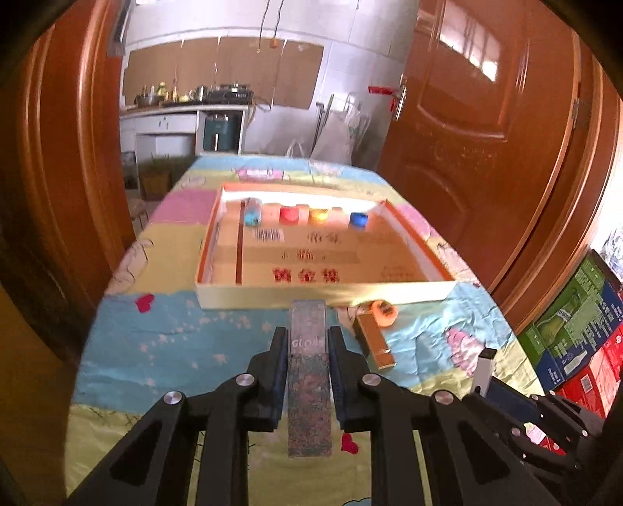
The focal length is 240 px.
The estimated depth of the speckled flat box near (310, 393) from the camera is 9.7 centimetres.
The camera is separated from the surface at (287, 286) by 21.0 centimetres.
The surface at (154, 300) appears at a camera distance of 20.0 centimetres.
